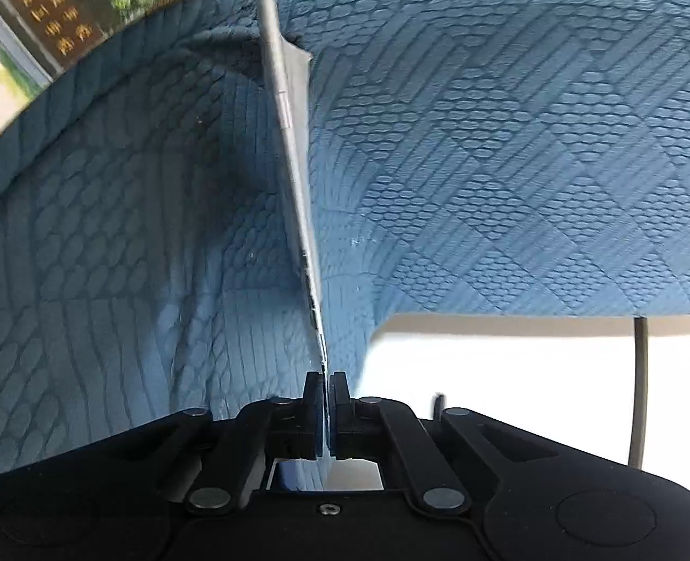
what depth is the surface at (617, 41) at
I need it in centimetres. 16.4
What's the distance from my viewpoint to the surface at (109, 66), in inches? 4.8
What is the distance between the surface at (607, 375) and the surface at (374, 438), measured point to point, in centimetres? 47.1
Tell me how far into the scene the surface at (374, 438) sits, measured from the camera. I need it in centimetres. 9.8
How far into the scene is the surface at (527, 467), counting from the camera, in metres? 0.066
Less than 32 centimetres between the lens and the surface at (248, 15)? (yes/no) Yes.
